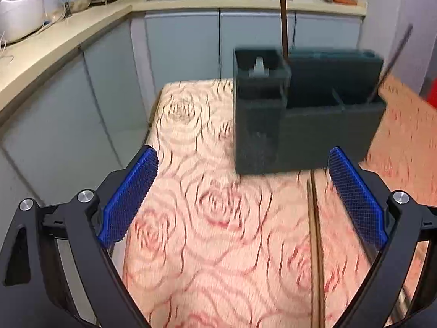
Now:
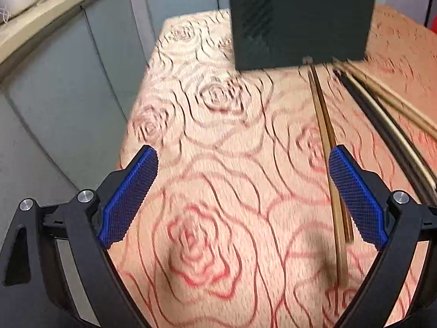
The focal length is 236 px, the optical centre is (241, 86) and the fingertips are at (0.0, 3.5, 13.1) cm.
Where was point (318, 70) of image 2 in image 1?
[317, 178]
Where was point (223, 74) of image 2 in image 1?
[223, 177]
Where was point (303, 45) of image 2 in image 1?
[305, 156]
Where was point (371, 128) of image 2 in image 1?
[357, 247]
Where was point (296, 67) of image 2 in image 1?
[296, 173]
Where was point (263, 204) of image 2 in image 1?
[255, 317]
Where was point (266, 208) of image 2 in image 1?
[257, 320]
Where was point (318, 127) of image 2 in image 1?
[309, 246]
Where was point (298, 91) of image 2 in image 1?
[295, 206]
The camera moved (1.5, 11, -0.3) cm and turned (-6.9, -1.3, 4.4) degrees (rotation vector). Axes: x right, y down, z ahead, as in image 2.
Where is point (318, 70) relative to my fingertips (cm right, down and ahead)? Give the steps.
Match in image 1: (317, 178)
Lens distortion: too large to triangulate
Estimated depth ~ 32.9 cm
Right of the camera ~ 11.1 cm
Down from the camera ~ -2.2 cm
From the fingertips = (right, down, depth) - fingertips = (11.1, -2.2, 32.9) - (0.0, 3.5, 13.1) = (11.1, -5.7, 19.8) cm
Between the fingers? no
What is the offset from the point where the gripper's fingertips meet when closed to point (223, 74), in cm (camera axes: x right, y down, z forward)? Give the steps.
Match in image 1: (223, 177)
Lens distortion: too large to triangulate
Estimated depth ~ 33.5 cm
Right of the camera = (x - centre x) * depth / focal length = (223 - 241) * 33.5 / 236 = -2.6 cm
Down from the camera = (y - centre y) * depth / focal length = (74 - 86) * 33.5 / 236 = -1.7 cm
From the fingertips = (right, down, depth) - fingertips = (-2.6, -1.7, 33.5) - (0.0, 3.5, 13.1) = (-2.6, -5.2, 20.4) cm
Between the fingers? no
